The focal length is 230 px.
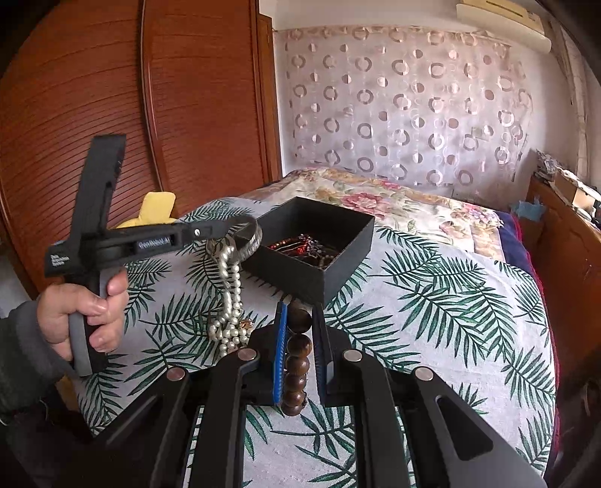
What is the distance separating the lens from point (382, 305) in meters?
0.237

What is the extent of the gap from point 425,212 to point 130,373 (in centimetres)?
122.8

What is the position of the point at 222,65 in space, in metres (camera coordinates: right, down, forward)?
(-0.387, -0.945, 0.832)

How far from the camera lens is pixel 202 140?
93.2 centimetres

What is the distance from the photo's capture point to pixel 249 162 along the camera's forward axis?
1.268 m

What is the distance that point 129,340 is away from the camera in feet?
0.671

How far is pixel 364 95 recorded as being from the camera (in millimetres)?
1600

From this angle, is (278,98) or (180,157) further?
(278,98)

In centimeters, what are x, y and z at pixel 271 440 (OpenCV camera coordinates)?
(-2.1, 14.2, 13.2)

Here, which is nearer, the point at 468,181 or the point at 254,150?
the point at 254,150

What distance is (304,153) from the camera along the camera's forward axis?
7.232 ft

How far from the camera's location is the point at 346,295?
0.252 m

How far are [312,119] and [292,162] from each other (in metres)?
0.526

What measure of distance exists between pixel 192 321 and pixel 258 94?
4.386ft

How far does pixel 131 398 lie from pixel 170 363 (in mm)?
62

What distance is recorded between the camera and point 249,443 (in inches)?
5.06

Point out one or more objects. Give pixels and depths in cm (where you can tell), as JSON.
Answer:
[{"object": "bangle", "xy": [251, 241]}, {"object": "pearls", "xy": [228, 293]}, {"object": "floral cover", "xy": [376, 202], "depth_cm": 113.5}, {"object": "dark wooden bead bracelet", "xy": [298, 353]}, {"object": "box", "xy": [301, 274], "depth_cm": 22.5}, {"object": "palm-leaf cloth", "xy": [431, 300], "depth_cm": 23.2}]

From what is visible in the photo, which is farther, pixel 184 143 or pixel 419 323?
pixel 184 143
